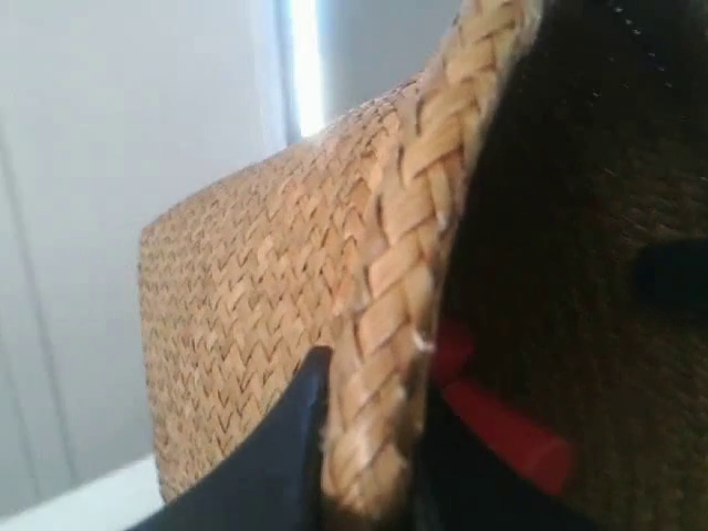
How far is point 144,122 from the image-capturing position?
65.2cm

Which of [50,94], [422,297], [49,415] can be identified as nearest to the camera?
[422,297]

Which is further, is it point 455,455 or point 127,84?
point 127,84

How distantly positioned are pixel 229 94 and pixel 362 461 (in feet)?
2.225

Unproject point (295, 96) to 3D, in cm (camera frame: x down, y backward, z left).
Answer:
(-19.4, -73.3, 7.6)

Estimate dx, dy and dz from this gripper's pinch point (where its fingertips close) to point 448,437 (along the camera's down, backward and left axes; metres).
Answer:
(-0.003, 0.039, -0.012)

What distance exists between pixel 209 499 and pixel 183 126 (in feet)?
2.179

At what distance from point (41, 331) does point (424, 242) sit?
71.5cm

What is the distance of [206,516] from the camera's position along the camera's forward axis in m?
0.061

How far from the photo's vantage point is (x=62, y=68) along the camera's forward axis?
589 mm

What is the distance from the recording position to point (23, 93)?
577 millimetres

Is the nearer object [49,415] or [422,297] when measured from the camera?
[422,297]

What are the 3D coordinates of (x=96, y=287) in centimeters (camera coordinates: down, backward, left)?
(5.7, -68.3, 31.8)

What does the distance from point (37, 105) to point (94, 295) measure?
0.770ft

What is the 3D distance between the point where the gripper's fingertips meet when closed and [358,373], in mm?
50

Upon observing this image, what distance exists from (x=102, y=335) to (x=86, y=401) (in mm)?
93

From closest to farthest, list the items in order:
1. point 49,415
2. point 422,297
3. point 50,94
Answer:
point 422,297, point 50,94, point 49,415

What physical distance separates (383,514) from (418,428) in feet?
0.038

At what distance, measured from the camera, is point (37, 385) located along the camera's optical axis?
2.232ft

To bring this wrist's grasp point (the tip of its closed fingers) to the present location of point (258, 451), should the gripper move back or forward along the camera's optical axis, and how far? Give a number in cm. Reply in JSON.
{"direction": "back", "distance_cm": 4.3}

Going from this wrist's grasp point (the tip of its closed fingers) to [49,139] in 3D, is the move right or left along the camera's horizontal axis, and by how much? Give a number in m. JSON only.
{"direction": "left", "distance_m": 0.335}

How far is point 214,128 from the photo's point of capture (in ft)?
2.291

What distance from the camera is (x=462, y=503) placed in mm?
63

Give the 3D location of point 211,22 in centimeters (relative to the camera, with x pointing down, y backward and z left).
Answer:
(-26.2, -65.8, 16.8)

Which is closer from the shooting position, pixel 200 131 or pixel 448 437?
pixel 448 437

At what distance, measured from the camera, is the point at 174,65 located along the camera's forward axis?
0.649 metres

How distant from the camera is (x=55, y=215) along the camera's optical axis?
2.082ft
